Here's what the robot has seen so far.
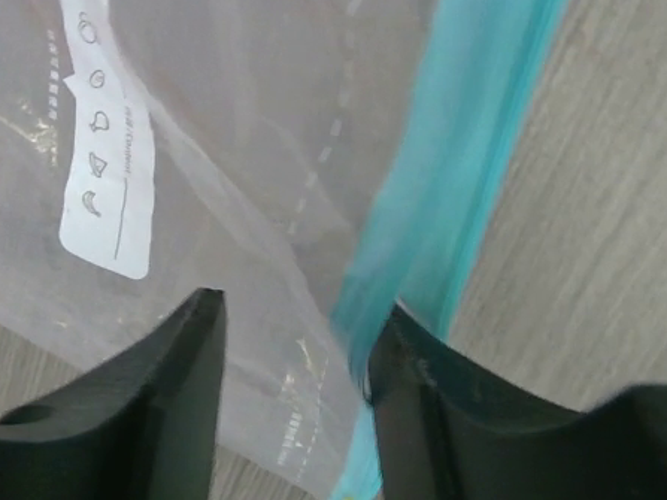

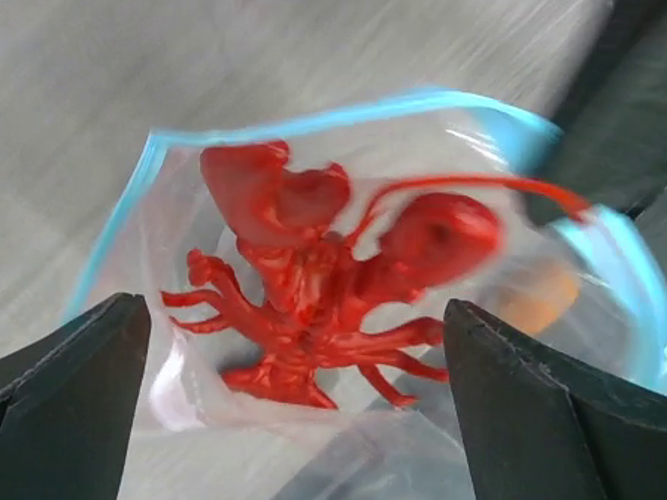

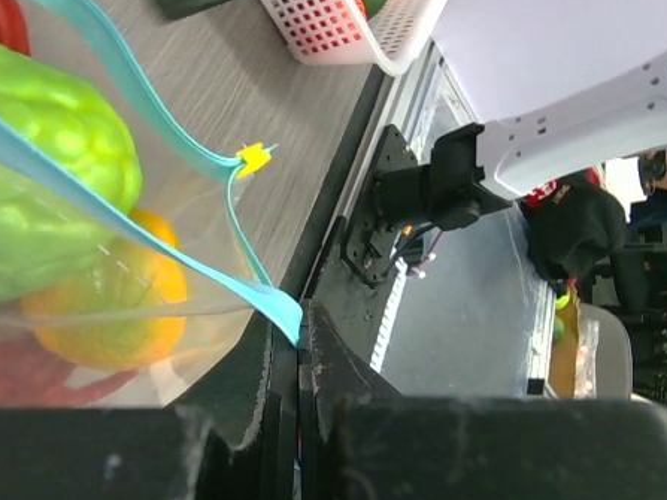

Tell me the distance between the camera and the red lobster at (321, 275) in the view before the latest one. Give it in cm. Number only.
20.7

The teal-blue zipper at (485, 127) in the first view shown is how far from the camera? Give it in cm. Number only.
21.9

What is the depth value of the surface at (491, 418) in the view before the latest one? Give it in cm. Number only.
11.3

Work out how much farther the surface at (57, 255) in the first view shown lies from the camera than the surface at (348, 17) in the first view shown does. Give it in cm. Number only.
5.1

